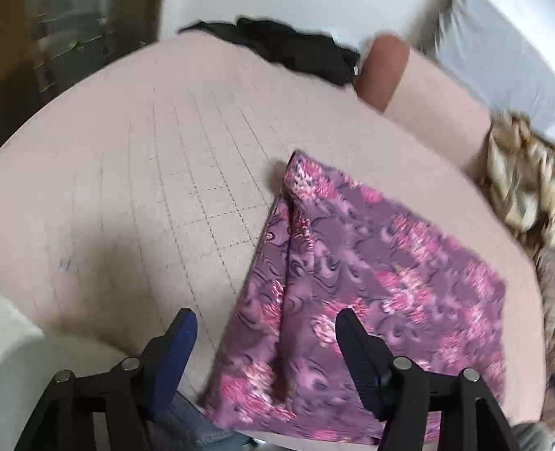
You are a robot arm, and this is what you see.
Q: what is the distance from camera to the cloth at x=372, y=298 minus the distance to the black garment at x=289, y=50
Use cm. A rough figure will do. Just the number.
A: -23
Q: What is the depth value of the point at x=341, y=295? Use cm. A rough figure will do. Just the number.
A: 22
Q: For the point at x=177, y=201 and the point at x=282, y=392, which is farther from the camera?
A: point at x=177, y=201
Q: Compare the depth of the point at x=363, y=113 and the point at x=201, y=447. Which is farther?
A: point at x=363, y=113
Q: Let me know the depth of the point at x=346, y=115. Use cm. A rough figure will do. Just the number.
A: 50
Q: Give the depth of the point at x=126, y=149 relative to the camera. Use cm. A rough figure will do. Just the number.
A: 27
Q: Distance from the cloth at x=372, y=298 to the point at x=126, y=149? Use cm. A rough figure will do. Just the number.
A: 33
